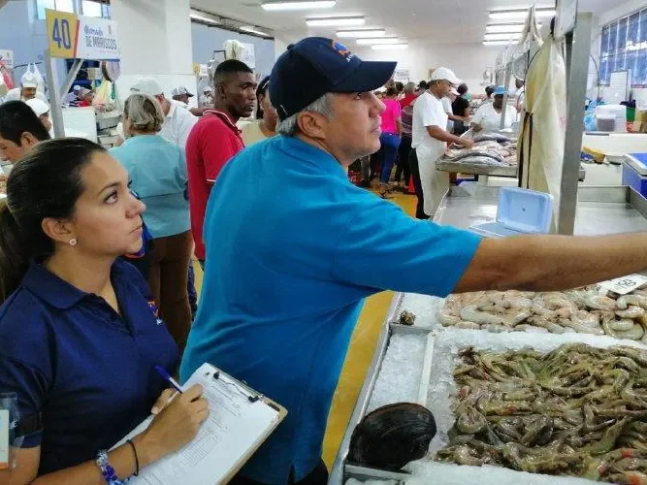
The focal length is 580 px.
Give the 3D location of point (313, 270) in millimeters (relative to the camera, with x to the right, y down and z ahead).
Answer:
(-22, 63, 1335)

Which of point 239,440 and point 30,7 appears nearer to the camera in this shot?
point 239,440

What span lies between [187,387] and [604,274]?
3.20ft

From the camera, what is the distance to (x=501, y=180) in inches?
227

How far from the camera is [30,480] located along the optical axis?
1.17 m

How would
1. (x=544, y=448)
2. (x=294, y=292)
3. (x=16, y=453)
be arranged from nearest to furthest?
(x=16, y=453)
(x=294, y=292)
(x=544, y=448)

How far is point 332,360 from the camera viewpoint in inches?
61.8

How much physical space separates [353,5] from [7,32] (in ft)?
39.4

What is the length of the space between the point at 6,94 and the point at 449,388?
10.6m

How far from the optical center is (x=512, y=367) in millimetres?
2211

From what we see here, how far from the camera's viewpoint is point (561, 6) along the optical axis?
10.7 ft

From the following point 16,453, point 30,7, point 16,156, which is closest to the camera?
point 16,453

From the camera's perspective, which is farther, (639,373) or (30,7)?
(30,7)

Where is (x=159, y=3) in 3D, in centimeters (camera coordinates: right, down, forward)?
(-339, -494, 1204)

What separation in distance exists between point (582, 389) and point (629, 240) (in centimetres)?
86

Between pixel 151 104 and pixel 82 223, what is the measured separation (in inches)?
98.4

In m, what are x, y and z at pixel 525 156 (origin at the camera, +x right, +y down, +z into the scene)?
(1.26, -0.54, 3.66)

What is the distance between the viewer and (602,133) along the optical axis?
22.8 feet

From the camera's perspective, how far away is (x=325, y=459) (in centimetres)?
334

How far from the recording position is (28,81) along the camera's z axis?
8.46m

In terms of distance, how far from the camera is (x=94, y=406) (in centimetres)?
129

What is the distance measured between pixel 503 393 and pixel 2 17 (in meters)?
21.6

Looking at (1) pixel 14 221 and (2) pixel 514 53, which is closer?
(1) pixel 14 221
